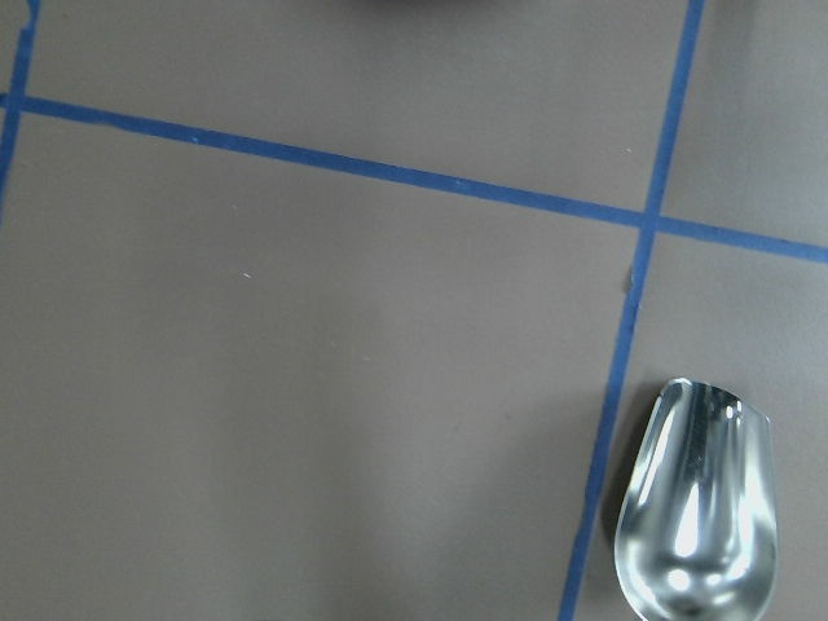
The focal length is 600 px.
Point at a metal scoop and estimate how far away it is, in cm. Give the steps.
Pixel: (699, 512)
Edges: (624, 499), (774, 499)
Apparent span = 774 - 624 = 150 px
Actual span ~ 9.1 cm
Depth = focal length * actual span / apparent span = 600 * 9.1 / 150 = 36.4 cm
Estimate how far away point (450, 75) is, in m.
0.368
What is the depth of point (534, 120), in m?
0.370
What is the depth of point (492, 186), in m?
0.371
